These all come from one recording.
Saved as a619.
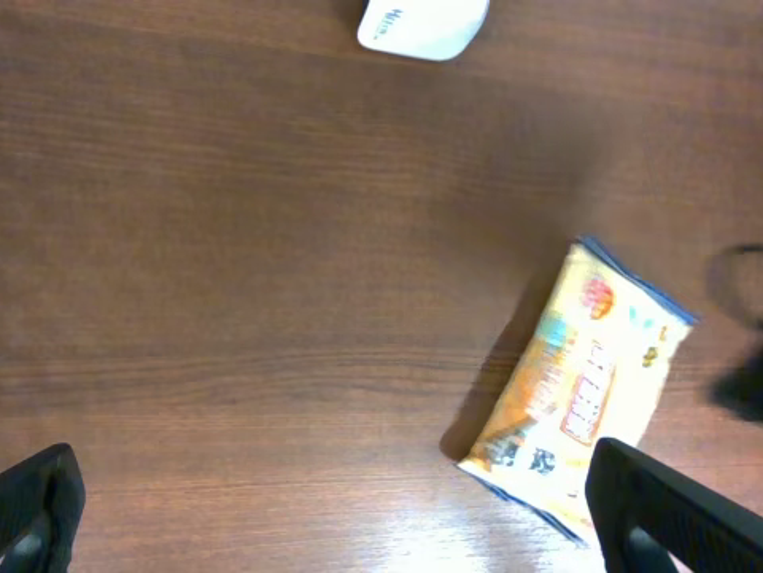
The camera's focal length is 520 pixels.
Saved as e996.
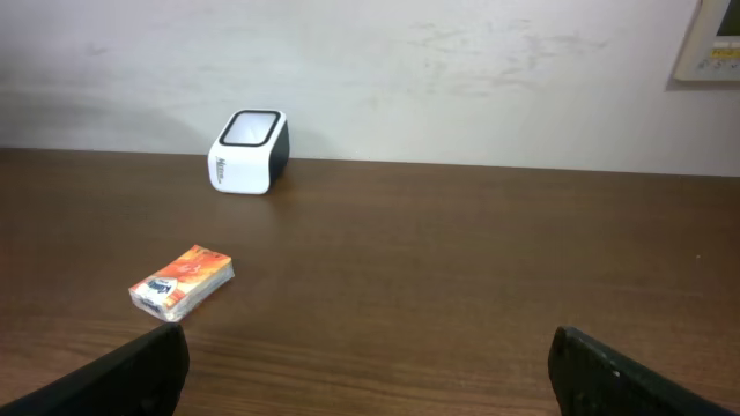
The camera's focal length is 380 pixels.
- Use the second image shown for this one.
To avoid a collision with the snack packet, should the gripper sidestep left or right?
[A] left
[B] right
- B
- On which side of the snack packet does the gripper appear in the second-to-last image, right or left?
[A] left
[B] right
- A
